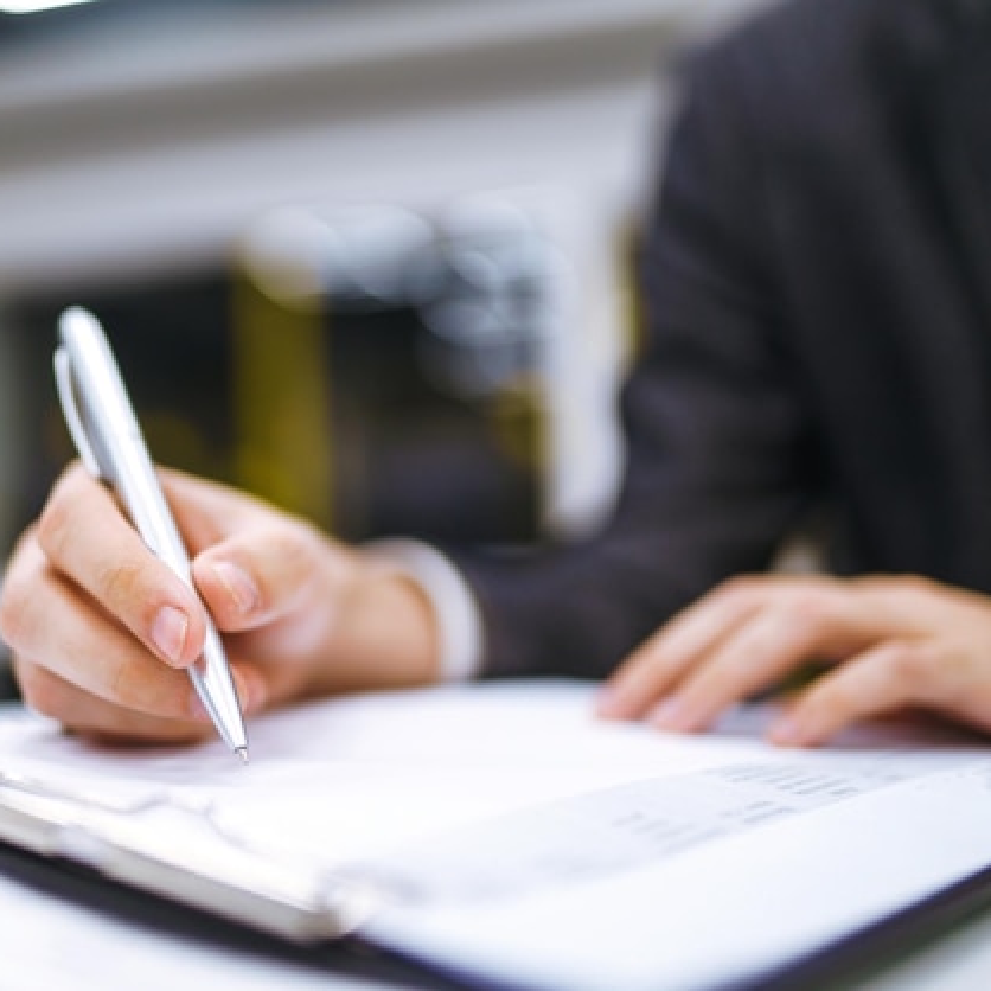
what length is the silver pen
In inches, please. Round it. Tell me briefly.
Answer: 5 inches or so.
distance from the white shirt cuff at (442, 603) to the pen clip at (74, 413) (inches)? Round it. Tell me briefly.
Answer: About 9 inches.
Where along the depth axis is the silver pen, counting from the camera (inches)? Round it. Tell me briefly.
Answer: Estimated at 18 inches.
Along the viewing direction, how far away is the white shirt cuff (inches)? Round it. Tell me briefly.
Answer: 26 inches, roughly.
